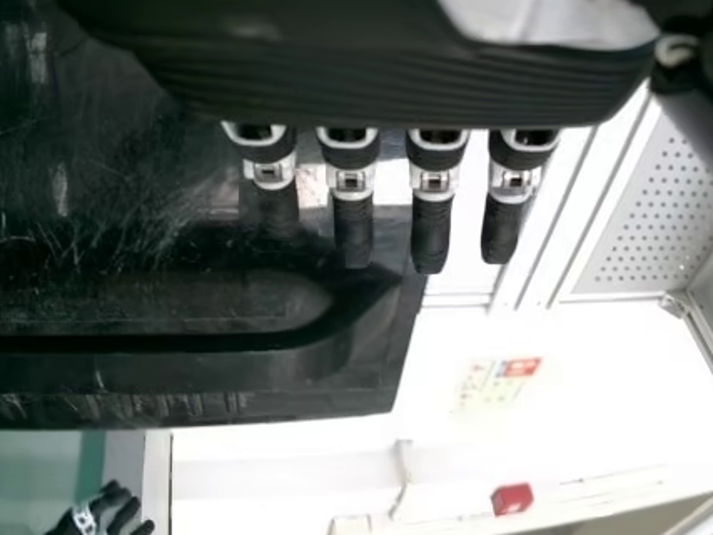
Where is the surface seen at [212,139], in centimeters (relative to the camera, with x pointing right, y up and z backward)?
(-4.5, 4.0, -20.2)

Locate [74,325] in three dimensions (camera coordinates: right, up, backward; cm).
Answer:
(-11.1, -2.3, -24.5)

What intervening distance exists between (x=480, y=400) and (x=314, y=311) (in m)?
1.053

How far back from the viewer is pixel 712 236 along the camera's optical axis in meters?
0.868

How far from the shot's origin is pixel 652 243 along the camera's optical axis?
2.845ft

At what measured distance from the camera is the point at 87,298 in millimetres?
238

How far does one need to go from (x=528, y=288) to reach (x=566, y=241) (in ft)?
0.329

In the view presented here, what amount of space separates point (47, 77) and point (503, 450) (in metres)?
1.364

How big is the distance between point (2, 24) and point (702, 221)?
2.947 feet

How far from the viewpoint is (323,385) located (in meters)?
0.300

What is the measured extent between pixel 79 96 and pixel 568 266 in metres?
0.813

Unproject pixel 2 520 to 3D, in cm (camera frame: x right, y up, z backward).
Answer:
(-25.8, -18.2, -41.5)

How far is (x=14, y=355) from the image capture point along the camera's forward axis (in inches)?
8.08

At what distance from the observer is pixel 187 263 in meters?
0.233

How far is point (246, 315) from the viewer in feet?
0.830

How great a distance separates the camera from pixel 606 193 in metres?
0.797

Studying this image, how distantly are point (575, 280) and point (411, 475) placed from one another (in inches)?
24.70

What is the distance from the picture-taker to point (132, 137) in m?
0.197
